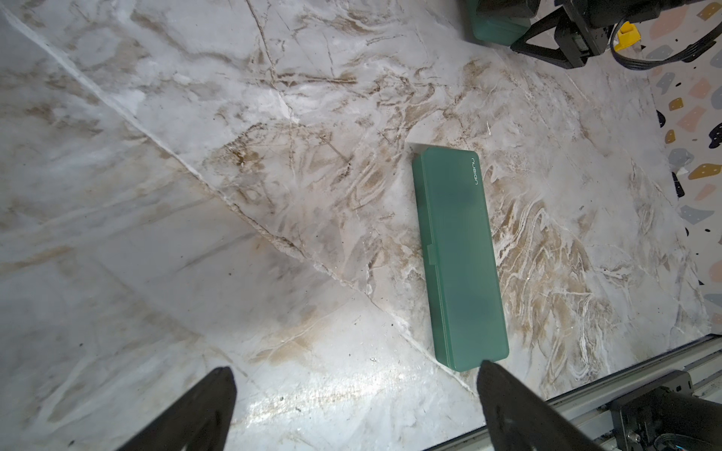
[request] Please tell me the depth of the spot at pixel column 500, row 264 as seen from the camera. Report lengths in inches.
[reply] 11.3 inches from the camera.
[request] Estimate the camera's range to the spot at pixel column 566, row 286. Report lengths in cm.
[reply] Looks like 32.5 centimetres.
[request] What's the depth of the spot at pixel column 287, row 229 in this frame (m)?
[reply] The spot at pixel column 287, row 229 sits about 0.207 metres away.
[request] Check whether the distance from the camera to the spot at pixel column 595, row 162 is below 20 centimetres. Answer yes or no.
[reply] No
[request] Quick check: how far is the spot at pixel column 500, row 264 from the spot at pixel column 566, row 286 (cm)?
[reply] Straight line: 11.7 centimetres.
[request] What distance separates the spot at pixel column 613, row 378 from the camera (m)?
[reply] Estimated at 0.329 metres.
